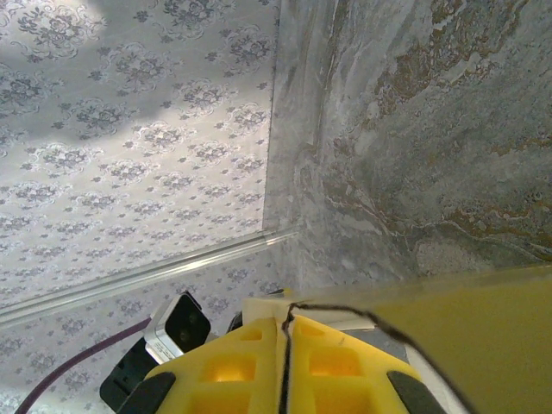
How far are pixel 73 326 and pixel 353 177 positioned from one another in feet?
2.49

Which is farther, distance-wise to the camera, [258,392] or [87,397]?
[87,397]

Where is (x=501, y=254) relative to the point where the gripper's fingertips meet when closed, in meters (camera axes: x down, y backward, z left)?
(-0.011, -0.081, -0.116)

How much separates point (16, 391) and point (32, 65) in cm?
69.8

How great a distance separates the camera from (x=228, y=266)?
2.810 ft

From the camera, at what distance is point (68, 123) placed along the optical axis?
0.41m

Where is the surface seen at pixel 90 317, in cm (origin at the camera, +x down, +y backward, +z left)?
(25.5, -77.1, 43.0)

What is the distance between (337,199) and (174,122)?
256 millimetres

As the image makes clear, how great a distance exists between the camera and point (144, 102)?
0.42 meters

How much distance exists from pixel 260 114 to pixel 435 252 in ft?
1.16

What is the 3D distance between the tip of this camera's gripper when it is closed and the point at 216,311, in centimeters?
75.3

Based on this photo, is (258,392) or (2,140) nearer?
(258,392)

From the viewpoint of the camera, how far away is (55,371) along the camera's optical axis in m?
0.69

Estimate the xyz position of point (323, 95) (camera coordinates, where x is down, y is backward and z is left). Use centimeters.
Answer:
(-10.8, -32.4, -4.4)

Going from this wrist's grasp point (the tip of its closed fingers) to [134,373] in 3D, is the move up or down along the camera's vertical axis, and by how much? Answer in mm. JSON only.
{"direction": "down", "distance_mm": 119}

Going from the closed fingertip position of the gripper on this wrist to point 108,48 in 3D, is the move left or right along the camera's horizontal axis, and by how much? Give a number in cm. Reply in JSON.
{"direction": "left", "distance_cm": 17.8}

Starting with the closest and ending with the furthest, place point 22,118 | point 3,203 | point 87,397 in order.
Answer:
point 22,118 → point 3,203 → point 87,397

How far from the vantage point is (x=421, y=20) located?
0.599 ft

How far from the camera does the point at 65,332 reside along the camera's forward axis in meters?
0.75

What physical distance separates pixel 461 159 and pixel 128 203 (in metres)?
0.54

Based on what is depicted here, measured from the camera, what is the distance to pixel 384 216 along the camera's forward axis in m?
0.28

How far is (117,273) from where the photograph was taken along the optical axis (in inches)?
31.04

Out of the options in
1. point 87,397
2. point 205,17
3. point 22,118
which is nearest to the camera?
point 205,17

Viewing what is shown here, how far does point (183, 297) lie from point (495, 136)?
0.25 meters

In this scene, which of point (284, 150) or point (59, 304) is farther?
point (59, 304)

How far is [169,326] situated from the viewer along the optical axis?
0.26m

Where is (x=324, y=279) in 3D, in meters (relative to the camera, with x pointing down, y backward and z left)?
(0.101, -0.477, -0.067)
